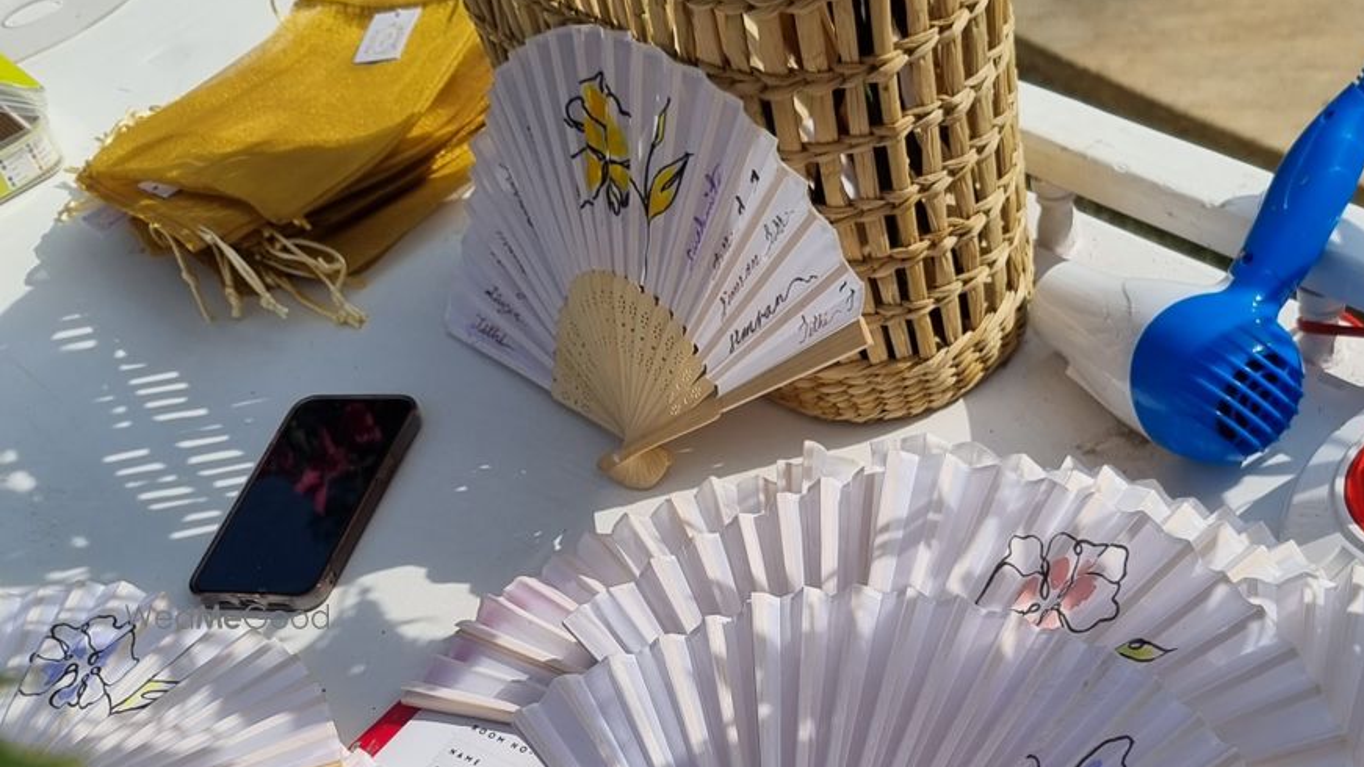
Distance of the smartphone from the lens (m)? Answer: Roughly 1.28 metres.
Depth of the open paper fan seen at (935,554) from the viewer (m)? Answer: Roughly 1.11 metres.
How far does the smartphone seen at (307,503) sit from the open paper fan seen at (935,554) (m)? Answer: Roughly 0.33 metres.
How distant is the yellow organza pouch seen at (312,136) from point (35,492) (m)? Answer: Roughly 0.24 metres.
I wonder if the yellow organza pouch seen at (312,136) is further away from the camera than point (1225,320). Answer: Yep.
